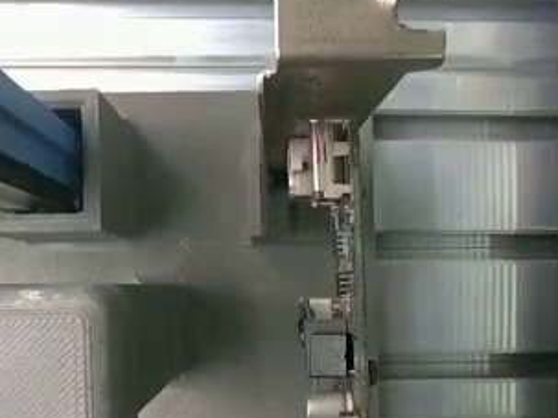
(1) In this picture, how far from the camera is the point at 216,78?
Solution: 0.246m.
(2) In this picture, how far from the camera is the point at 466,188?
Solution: 0.242m.
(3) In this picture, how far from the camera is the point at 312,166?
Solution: 0.142m.
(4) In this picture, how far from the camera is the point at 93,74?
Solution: 0.246m.
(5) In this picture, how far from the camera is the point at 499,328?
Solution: 0.238m.
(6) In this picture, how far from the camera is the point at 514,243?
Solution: 0.241m.
